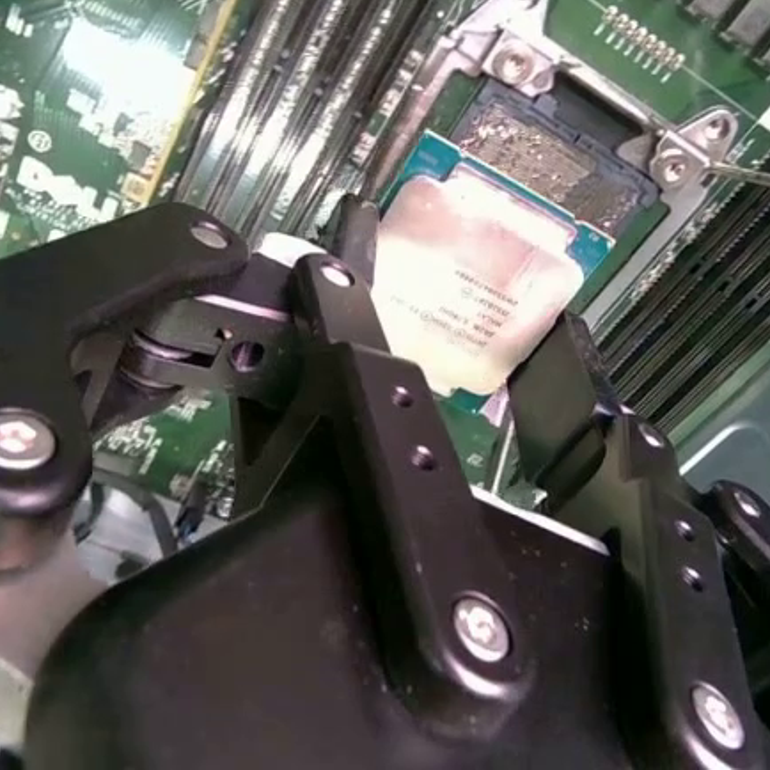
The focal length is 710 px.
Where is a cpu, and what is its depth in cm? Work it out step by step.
Position in the image: (474, 284)
Edges: (380, 224), (547, 328)
Span in the image = sqrt((547 - 380)**2 + (328 - 224)**2) = 197 px
Physical span ~ 4.4 cm
Distance = focal length * physical span / span in the image = 710 * 4.4 / 197 = 15.9 cm
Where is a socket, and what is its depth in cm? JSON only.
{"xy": [547, 146], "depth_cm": 16.7}
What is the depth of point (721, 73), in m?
0.16
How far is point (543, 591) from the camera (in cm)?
8.2
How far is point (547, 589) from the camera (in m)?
0.08
